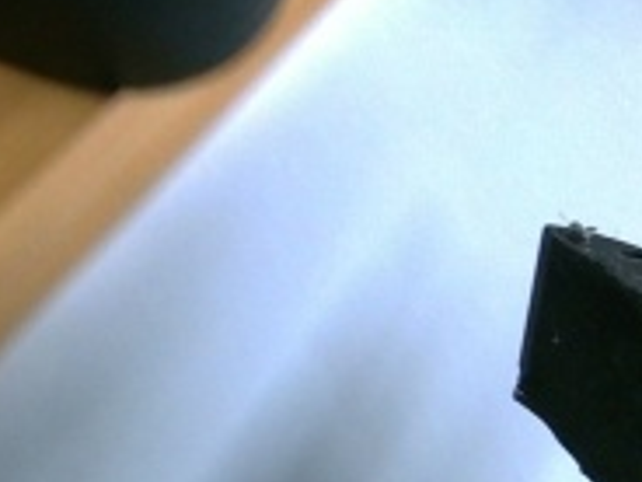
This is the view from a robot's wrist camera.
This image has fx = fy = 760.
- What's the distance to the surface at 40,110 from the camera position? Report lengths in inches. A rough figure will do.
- 7 in
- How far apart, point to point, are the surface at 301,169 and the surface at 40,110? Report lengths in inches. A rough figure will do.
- 3 in
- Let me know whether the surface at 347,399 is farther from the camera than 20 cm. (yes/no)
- no
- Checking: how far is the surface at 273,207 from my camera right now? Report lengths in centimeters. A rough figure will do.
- 18 cm
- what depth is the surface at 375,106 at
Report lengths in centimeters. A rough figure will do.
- 20 cm
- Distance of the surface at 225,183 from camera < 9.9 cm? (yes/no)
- no
